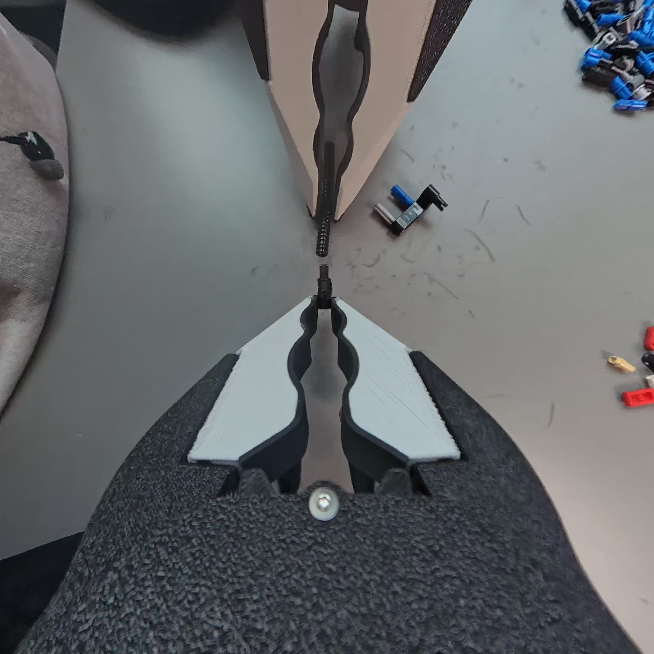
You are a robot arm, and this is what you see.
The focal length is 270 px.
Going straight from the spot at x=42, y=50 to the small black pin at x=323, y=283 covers 24.1 cm.
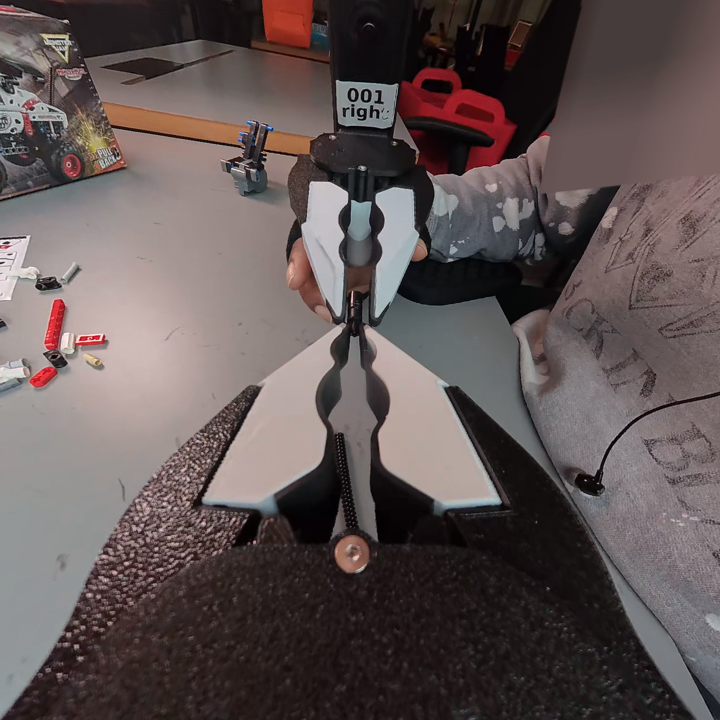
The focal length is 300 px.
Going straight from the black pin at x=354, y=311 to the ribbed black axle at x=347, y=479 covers 10.6 cm.
